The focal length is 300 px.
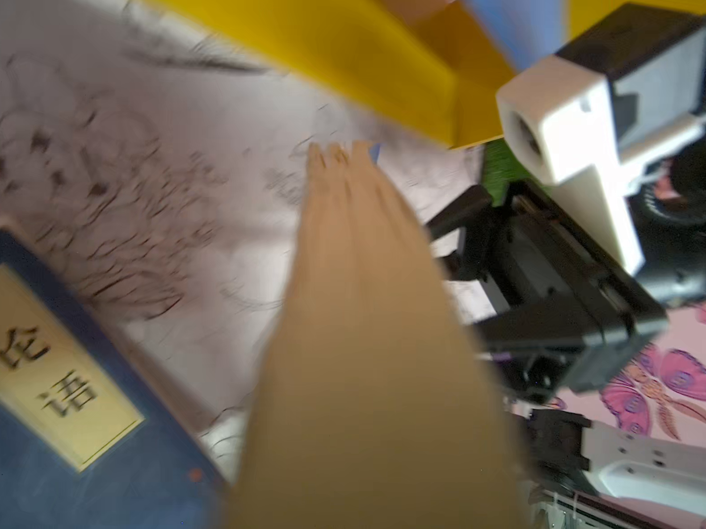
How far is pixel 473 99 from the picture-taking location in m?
0.42

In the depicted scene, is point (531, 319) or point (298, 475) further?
point (531, 319)

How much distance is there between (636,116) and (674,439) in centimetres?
75.8

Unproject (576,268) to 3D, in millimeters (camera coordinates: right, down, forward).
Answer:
(101, 1, 140)

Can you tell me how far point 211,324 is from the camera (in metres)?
0.20

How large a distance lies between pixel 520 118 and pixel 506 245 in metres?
0.09

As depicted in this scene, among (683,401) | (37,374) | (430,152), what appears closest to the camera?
(37,374)

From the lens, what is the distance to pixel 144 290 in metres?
0.17

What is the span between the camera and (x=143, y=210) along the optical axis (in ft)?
0.56

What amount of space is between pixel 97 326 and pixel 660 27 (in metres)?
0.24

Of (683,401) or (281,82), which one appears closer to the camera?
(281,82)

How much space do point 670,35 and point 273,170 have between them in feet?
0.70

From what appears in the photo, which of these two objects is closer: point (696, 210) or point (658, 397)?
point (696, 210)

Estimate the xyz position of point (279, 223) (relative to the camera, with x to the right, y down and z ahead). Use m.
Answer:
(-0.059, -0.031, 0.239)

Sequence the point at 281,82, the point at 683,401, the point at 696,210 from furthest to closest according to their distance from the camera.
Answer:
the point at 683,401 → the point at 281,82 → the point at 696,210

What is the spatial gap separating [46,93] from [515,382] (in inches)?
10.71

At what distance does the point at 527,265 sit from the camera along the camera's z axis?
16.1cm

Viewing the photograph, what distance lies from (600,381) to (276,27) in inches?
11.77

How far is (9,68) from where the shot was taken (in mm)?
132

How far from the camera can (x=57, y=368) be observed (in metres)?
0.14

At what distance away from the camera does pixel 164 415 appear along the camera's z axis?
15.7 centimetres

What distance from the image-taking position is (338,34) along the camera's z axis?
0.915 feet

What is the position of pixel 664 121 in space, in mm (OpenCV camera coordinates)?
(98, -42, 98)
